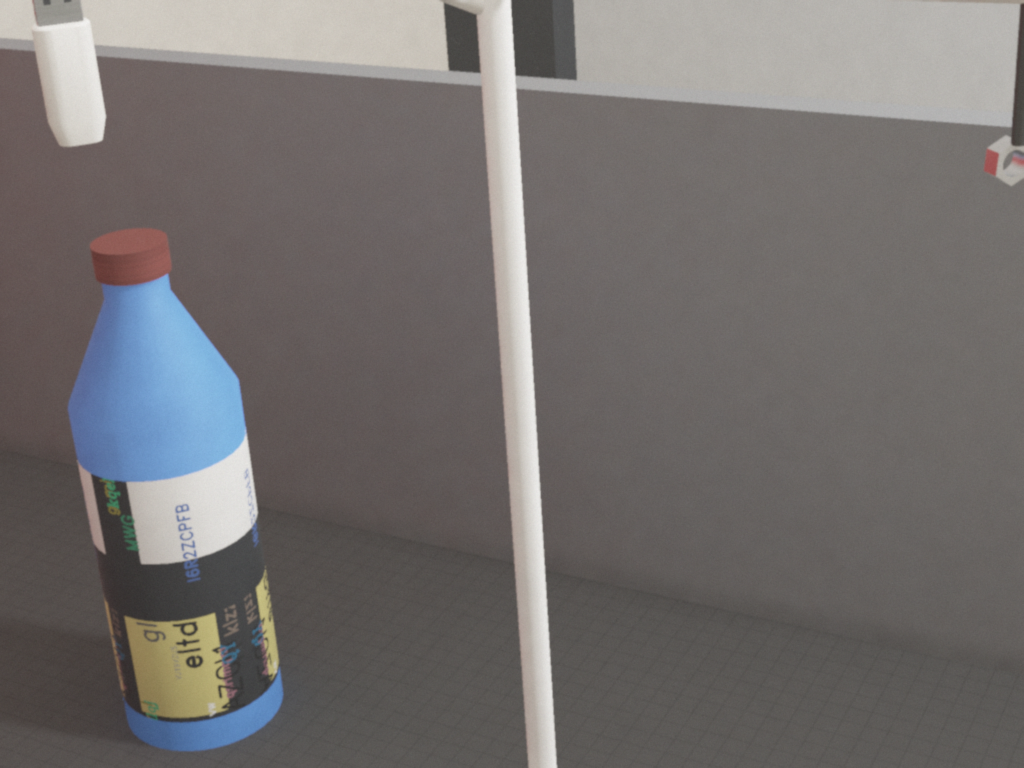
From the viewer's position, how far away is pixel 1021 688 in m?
0.720

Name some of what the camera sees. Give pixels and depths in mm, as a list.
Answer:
- bottle (172, 510): 666 mm
- nut (997, 159): 389 mm

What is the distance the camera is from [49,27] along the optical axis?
433 mm

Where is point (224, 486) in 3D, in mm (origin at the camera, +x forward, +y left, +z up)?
(677, 117, -42)

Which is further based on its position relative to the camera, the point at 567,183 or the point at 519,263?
the point at 567,183

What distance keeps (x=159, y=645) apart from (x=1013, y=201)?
394mm

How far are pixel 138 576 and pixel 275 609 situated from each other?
0.143 meters

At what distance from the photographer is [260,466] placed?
3.037 feet

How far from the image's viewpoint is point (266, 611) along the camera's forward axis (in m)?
0.720

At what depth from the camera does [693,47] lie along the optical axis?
4.074m

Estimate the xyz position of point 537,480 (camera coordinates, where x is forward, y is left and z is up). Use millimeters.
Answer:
(541, -8, -31)

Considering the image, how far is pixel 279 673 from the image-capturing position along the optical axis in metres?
0.743

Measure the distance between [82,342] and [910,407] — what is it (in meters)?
0.480

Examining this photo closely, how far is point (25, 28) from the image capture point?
3748 mm

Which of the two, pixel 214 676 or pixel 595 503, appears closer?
pixel 214 676

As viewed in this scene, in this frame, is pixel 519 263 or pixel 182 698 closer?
pixel 519 263

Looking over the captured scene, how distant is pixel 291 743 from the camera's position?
71.6 centimetres

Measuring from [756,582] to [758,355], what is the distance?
120 mm
